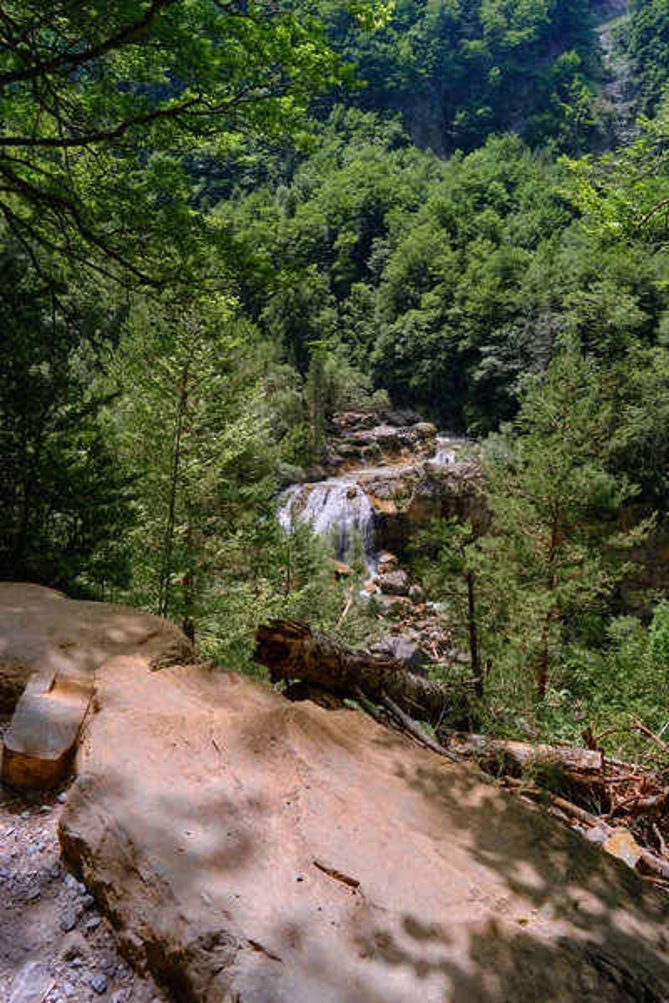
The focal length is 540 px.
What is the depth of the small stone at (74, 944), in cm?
154.9
